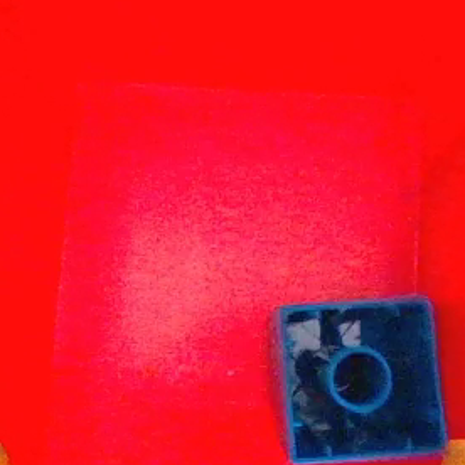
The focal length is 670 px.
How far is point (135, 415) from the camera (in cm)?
17.6
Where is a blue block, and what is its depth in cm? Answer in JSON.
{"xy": [356, 361], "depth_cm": 13.9}
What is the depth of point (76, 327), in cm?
18.0
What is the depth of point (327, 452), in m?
0.13
